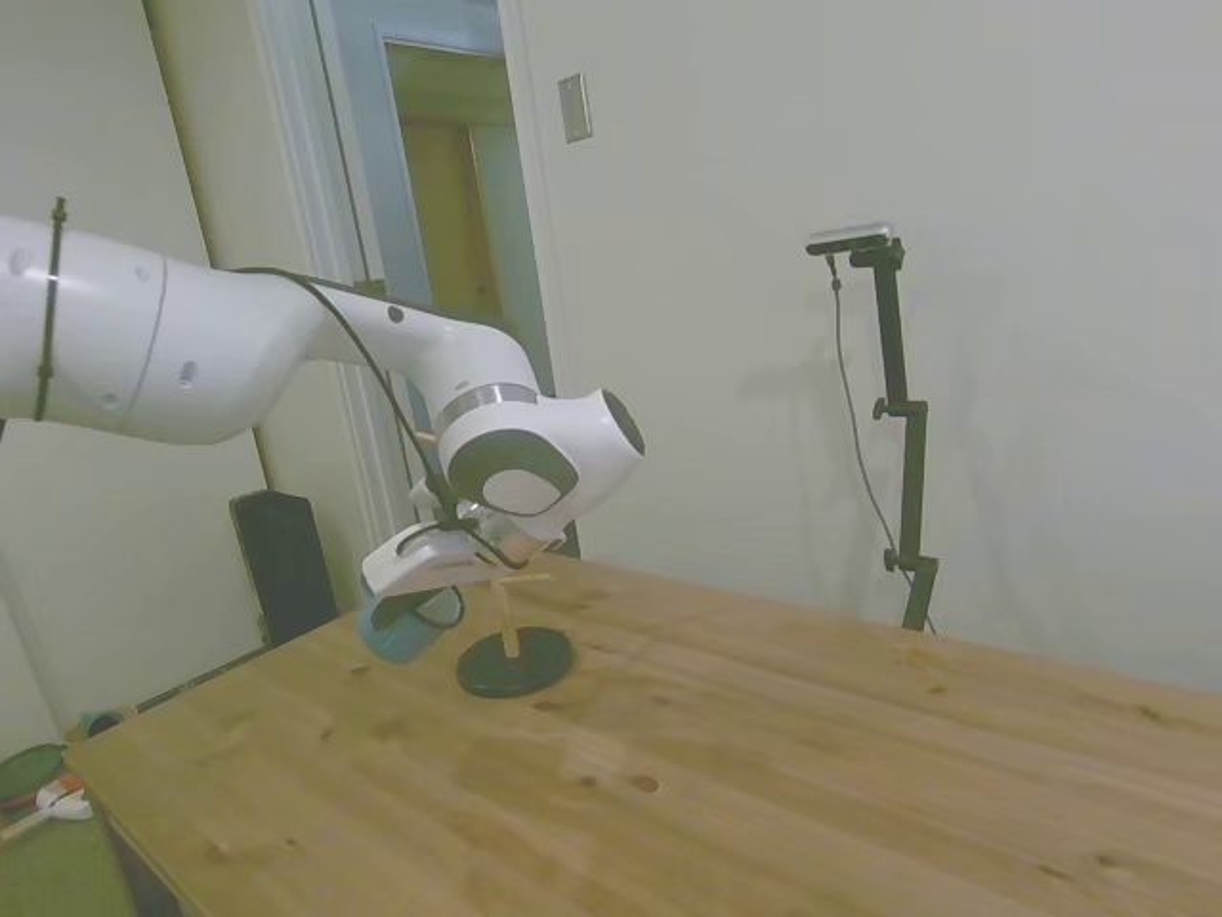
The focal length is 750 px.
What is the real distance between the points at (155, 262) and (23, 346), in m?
0.082
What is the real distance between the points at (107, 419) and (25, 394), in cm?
3.9
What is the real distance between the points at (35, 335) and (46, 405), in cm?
4.2
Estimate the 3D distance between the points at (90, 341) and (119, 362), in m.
0.016
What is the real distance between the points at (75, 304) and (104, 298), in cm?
1.3
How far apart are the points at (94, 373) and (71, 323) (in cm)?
2.7
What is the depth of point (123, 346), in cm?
39.9
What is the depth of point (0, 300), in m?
0.369
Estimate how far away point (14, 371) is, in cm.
37.8
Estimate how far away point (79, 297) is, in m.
0.387
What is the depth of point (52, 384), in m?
0.391
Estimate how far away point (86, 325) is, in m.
0.388
